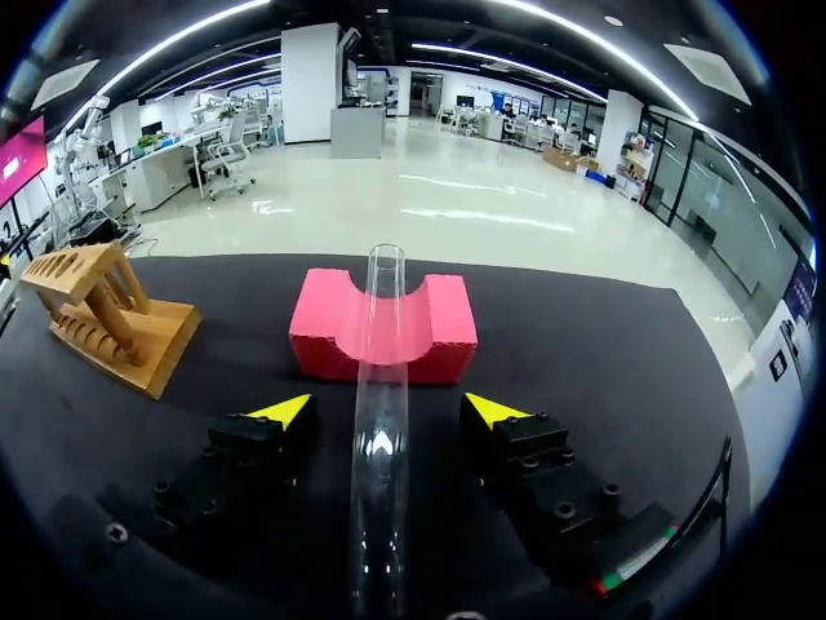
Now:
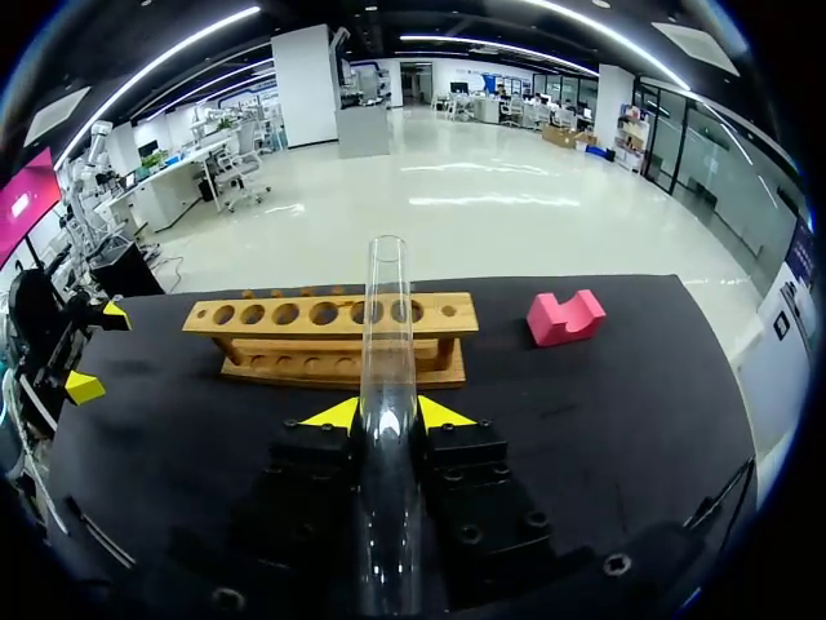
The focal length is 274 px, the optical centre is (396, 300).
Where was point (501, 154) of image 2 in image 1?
[499, 171]
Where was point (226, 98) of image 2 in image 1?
[236, 88]
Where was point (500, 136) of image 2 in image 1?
[500, 153]
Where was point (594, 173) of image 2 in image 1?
[592, 199]
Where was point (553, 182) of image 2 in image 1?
[546, 203]
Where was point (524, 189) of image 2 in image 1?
[515, 206]
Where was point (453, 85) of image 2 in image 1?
[459, 99]
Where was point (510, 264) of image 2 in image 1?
hidden
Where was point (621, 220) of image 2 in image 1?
[615, 247]
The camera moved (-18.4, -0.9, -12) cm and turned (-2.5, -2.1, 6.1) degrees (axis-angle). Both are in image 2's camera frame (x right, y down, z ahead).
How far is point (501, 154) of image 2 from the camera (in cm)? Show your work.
Match in image 1: (499, 171)
Lens distortion: too large to triangulate
Depth by eye ≈ 331.4 cm
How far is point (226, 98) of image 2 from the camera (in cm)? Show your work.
Match in image 1: (236, 88)
Lens distortion: too large to triangulate
Depth by eye ≈ 371.6 cm
